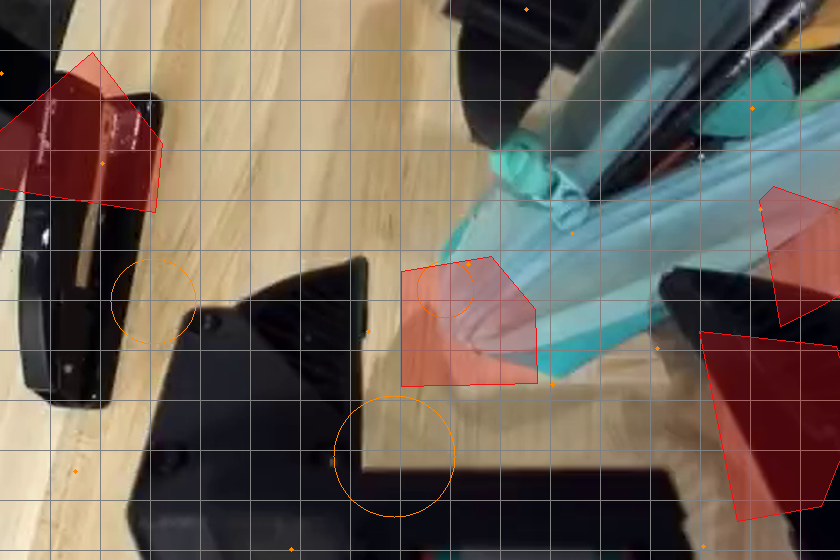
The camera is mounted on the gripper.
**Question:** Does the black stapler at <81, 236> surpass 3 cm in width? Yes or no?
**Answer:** Yes.

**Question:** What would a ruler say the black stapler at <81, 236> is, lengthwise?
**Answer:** 16.8 cm.

